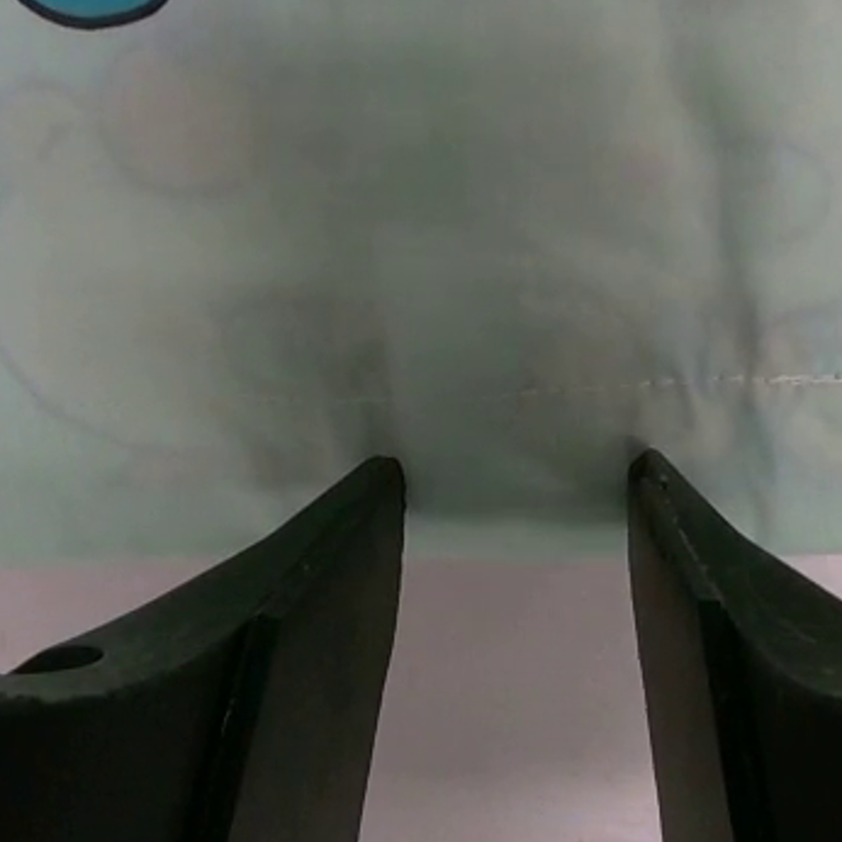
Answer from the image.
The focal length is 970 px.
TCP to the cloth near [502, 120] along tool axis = 28 mm
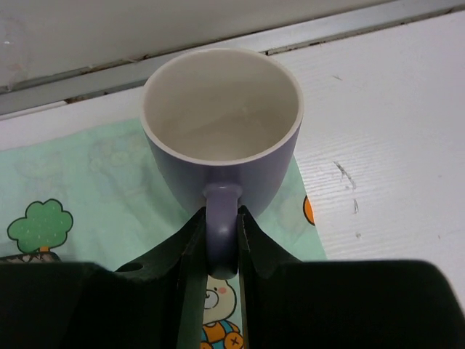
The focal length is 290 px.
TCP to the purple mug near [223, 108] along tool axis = 73 mm
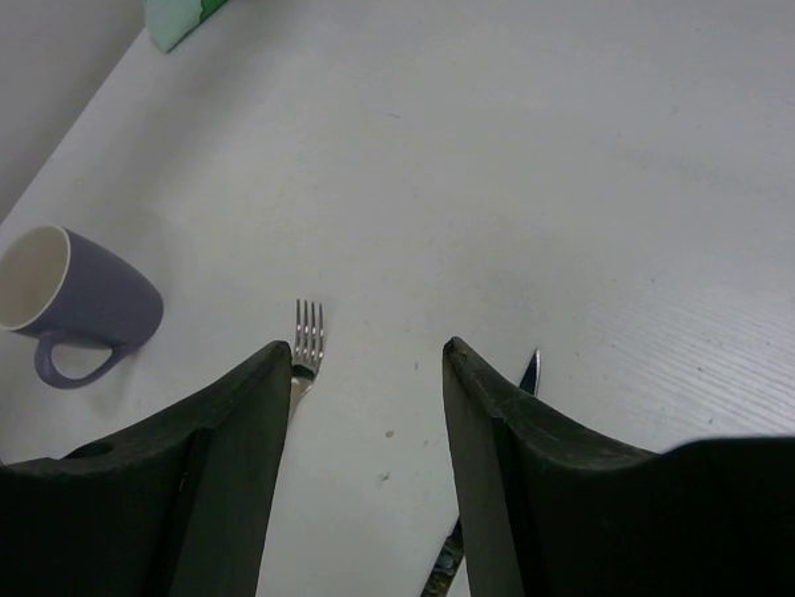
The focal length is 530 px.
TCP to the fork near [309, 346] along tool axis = 130 mm
